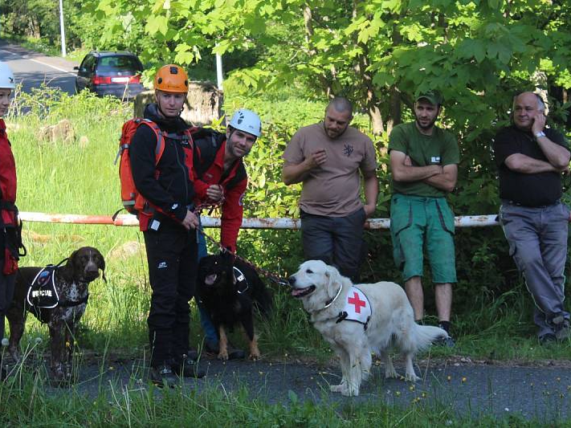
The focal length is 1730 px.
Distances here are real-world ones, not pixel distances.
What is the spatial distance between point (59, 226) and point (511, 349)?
901 centimetres

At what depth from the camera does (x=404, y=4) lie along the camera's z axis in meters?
15.4

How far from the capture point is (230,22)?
1845 centimetres

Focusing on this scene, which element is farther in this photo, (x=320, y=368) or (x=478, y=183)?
(x=478, y=183)

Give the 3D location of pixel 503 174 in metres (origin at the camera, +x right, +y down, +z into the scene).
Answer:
(1.95, -0.35, 15.49)

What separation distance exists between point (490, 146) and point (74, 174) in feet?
37.7

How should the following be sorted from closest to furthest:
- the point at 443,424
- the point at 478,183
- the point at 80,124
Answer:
1. the point at 443,424
2. the point at 478,183
3. the point at 80,124

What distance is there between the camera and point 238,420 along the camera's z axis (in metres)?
10.1

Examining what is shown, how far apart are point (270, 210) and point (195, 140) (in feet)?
15.4

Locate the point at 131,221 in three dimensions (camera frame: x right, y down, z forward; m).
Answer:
(-1.42, 0.07, 15.97)

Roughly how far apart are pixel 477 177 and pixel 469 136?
612 mm

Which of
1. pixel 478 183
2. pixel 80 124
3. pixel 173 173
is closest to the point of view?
pixel 173 173

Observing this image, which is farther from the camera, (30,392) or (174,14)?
(174,14)

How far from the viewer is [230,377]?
13295mm

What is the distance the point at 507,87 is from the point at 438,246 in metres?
2.77

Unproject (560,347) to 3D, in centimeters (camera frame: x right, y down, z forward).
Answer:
(233, 113, 1468)

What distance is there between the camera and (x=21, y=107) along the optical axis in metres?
33.2

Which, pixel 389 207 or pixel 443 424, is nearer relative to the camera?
pixel 443 424

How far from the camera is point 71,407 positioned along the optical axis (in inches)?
412

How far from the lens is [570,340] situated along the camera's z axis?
48.5 feet

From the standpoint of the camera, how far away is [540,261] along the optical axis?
15.4 m

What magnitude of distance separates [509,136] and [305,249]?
210cm

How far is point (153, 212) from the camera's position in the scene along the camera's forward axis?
39.6 ft
